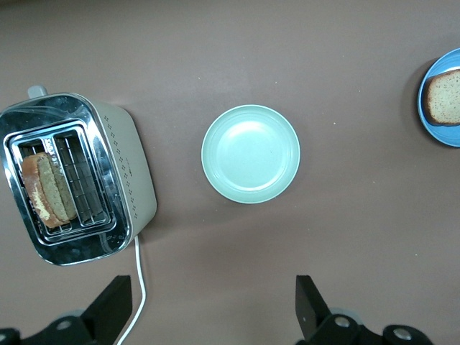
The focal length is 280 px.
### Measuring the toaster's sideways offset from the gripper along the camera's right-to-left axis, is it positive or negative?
positive

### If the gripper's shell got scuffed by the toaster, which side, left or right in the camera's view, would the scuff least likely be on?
right

